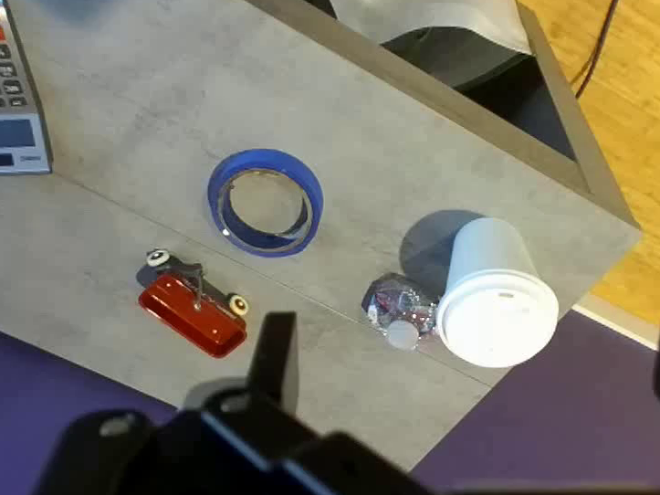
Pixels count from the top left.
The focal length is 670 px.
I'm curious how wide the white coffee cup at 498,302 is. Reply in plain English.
To fit around the white coffee cup at 498,302, the fingers should spread 83 millimetres.
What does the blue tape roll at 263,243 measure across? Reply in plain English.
The span of the blue tape roll at 263,243 from edge to edge is 97 millimetres.
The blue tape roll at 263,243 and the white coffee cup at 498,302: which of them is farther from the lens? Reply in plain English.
Comparing the blue tape roll at 263,243 with the white coffee cup at 498,302, the object at greater depth is the blue tape roll.
